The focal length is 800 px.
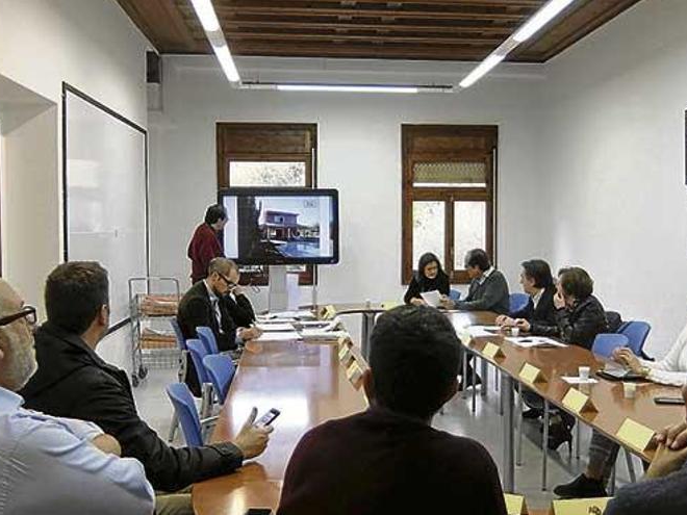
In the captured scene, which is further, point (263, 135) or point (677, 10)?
point (263, 135)

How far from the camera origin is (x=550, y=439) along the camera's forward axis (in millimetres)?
5287

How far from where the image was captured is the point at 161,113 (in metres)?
9.39

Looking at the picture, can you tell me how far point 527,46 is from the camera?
9.12 m

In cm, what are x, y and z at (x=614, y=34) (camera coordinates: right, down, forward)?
(265, -218, 773)

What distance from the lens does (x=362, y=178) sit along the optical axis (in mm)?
9614

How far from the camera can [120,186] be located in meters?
7.62

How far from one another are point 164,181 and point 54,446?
8.07 m

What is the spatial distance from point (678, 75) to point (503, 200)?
355 cm

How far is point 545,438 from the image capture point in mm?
4654

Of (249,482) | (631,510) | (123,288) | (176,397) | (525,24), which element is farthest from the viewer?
(123,288)

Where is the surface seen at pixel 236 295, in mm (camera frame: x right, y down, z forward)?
(-814, 294, 6106)

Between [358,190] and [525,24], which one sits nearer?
[525,24]

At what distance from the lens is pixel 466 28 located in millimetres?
8099

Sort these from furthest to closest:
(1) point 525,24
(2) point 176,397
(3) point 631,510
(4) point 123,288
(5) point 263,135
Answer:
(5) point 263,135
(4) point 123,288
(1) point 525,24
(2) point 176,397
(3) point 631,510

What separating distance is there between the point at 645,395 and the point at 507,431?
3.23 ft

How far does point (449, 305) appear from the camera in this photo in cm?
726

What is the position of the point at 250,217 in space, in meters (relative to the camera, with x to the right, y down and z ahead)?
(-1.03, -0.44, 8.88)

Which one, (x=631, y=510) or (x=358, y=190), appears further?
(x=358, y=190)

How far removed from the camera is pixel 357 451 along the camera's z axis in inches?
63.4

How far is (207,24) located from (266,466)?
398 cm

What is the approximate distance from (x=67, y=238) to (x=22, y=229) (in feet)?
1.03

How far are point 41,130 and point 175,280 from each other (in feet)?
12.0
